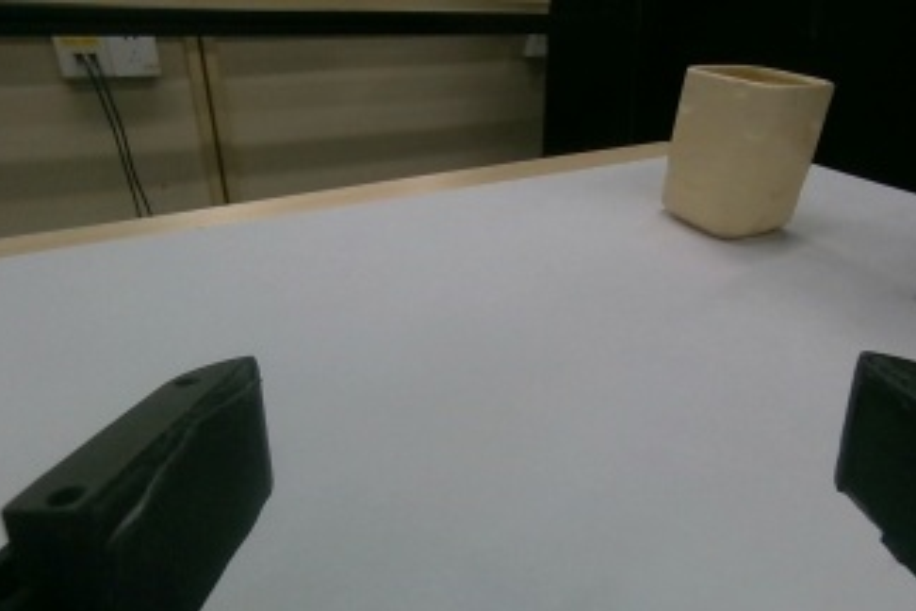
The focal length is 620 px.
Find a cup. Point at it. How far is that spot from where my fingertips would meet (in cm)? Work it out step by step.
Where the fingertips would meet: pixel (545, 380), depth ≈ 11.4 cm
Cup: pixel (744, 148), depth ≈ 41.1 cm
Ahead = object depth − fingertip depth = 41.1 − 11.4 = 29.7 cm
Right of the fingertips ≈ 16.0 cm
Down from the fingertips ≈ -13.6 cm
Distance = √(ahead² + right² + down²) = √(29.7² + 16.0² + (-13.6)²) = 36.4 cm
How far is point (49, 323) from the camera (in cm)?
29.9
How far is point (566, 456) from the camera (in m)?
0.242
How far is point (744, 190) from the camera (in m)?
0.426
